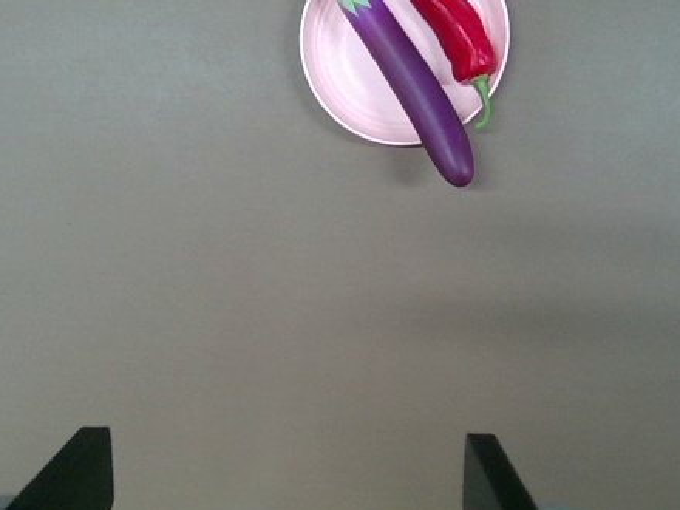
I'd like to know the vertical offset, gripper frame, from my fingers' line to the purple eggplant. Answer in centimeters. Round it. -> up 17 cm
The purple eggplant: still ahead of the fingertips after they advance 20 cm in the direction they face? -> yes
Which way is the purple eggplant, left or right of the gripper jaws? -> right
